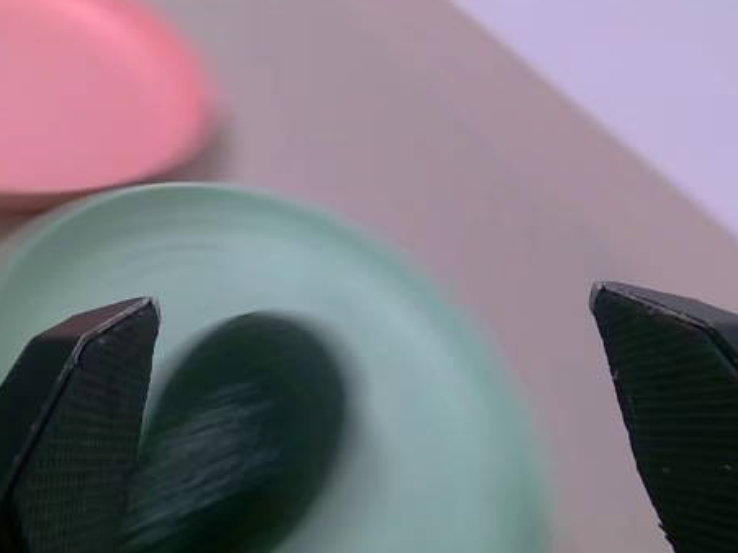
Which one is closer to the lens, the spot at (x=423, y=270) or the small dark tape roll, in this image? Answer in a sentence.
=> This image doesn't seem to have a small dark tape roll in it.
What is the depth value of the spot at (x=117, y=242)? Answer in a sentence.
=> From where the picture was taken, the spot at (x=117, y=242) is about 22.4 cm away.
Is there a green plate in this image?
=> yep
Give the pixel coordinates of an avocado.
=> (x=221, y=454)
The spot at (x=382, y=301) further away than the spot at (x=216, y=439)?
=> yep
